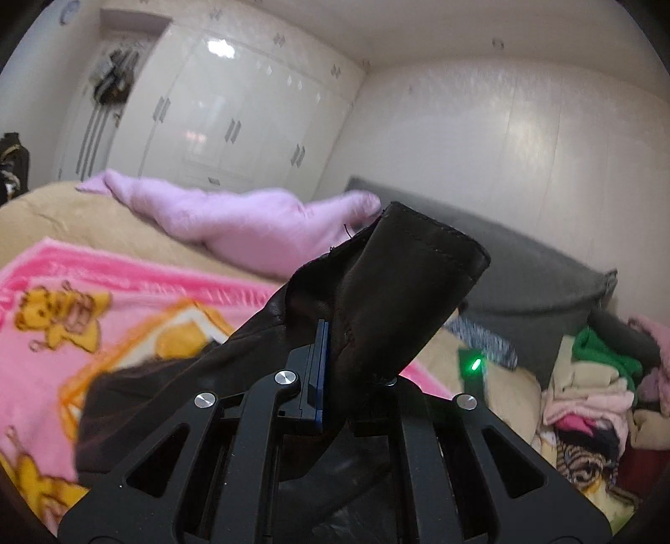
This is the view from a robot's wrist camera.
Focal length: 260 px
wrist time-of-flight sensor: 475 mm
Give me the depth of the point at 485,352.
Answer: 0.96 meters
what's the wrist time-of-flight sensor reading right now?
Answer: it reads 475 mm
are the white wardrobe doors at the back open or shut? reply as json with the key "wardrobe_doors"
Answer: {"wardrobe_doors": "shut"}
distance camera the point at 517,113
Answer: 1.29 meters
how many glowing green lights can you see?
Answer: there is one glowing green light.
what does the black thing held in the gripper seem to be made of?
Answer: it looks like leather or a leather-like material.
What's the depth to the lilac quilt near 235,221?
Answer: 0.83 meters
